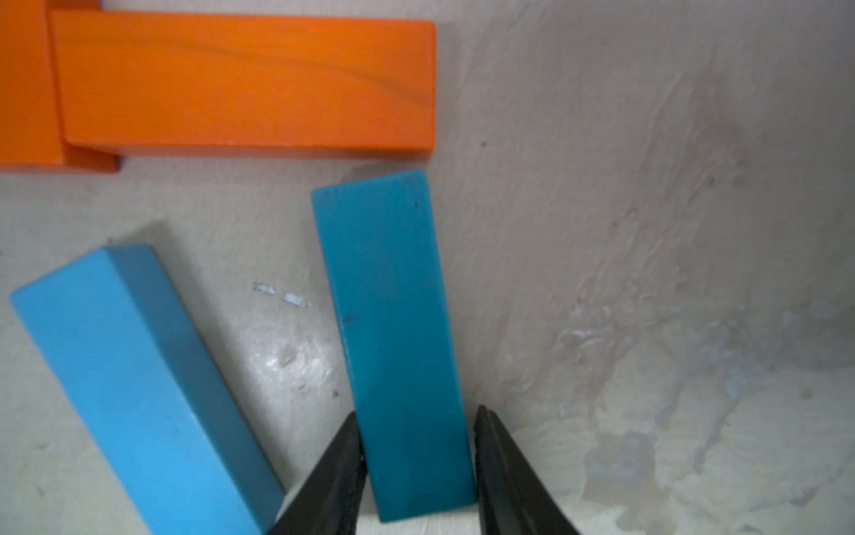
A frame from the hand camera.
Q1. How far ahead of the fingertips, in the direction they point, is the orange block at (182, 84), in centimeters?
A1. About 2.1 centimeters.

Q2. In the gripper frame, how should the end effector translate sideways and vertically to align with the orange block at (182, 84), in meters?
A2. 0.060 meters left, 0.092 meters up.

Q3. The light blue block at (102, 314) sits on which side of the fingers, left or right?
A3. Left.

